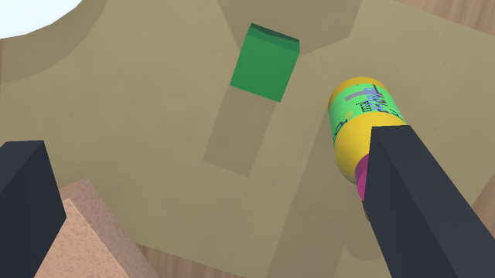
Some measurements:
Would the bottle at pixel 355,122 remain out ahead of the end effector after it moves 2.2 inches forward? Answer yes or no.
Yes
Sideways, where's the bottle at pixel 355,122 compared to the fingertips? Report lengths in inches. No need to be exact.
Around 3 inches to the right.
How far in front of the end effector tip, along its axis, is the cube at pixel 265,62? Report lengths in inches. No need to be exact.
Roughly 7 inches ahead of the tips.
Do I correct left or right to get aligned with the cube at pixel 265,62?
Right!
